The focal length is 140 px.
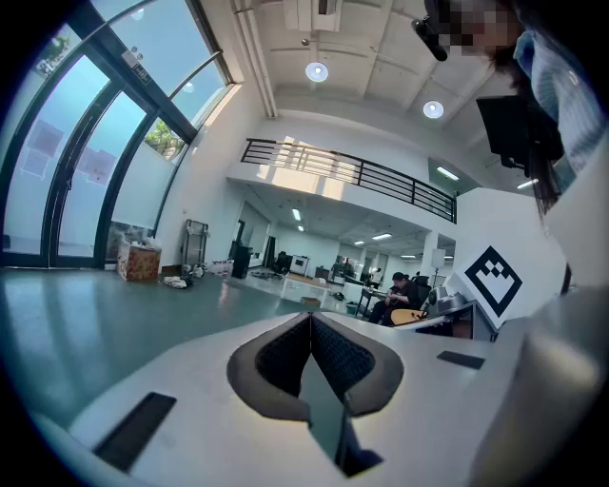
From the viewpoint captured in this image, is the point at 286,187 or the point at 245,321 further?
the point at 286,187

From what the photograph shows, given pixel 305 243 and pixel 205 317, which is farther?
pixel 305 243

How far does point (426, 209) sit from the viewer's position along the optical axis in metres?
2.906

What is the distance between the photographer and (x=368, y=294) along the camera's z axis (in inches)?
114.58

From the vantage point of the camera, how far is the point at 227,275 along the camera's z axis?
3894 millimetres

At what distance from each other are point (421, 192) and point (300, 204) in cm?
356.0

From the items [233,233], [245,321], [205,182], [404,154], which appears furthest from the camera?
[233,233]

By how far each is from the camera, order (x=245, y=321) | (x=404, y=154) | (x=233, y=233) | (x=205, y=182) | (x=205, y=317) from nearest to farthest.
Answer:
1. (x=205, y=317)
2. (x=245, y=321)
3. (x=205, y=182)
4. (x=404, y=154)
5. (x=233, y=233)

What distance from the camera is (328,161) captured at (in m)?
3.204

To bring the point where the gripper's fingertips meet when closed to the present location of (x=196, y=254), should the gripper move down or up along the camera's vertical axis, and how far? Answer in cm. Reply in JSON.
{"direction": "down", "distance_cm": 18.0}

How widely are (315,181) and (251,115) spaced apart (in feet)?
8.742

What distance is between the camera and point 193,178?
2181mm

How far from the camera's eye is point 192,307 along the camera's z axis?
1423 millimetres

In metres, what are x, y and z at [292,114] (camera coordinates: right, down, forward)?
(-0.397, -3.604, 3.237)

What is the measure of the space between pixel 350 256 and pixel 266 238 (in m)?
3.901

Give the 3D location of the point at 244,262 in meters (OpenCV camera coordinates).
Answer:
(-1.968, 0.621, 4.303)

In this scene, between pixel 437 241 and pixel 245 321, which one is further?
pixel 437 241

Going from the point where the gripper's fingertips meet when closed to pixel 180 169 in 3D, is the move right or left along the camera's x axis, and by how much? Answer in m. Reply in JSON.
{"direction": "left", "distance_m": 2.289}

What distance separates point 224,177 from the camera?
300.5 cm

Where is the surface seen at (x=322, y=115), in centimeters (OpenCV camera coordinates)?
(40.6, -340.9, 309.5)

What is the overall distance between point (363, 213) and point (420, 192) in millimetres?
1638

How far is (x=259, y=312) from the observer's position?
196.0 centimetres

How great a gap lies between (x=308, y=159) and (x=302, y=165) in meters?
0.223

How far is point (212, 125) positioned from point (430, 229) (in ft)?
17.244

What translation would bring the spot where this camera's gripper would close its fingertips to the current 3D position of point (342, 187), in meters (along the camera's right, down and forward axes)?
(0.754, -1.255, 2.856)

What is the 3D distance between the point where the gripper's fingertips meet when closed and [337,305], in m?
4.498

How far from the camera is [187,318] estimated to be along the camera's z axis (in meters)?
1.192
